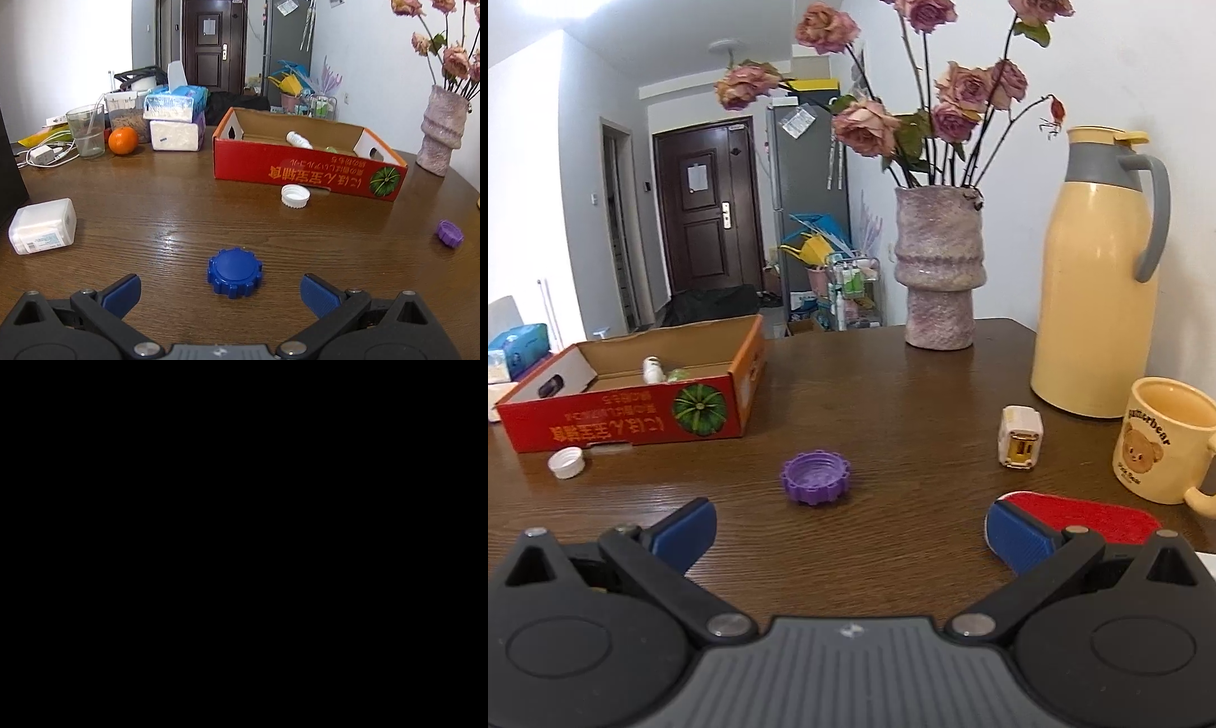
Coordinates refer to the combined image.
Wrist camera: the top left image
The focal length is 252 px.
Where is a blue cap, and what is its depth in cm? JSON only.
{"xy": [234, 273], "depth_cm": 22.5}
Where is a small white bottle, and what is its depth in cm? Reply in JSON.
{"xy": [298, 140], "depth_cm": 50.2}
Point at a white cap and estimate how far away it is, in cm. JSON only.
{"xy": [295, 196], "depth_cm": 34.0}
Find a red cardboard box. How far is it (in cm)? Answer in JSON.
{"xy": [307, 170], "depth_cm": 36.5}
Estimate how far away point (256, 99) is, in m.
1.611
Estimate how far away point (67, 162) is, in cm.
47.0
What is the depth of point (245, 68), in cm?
401.7
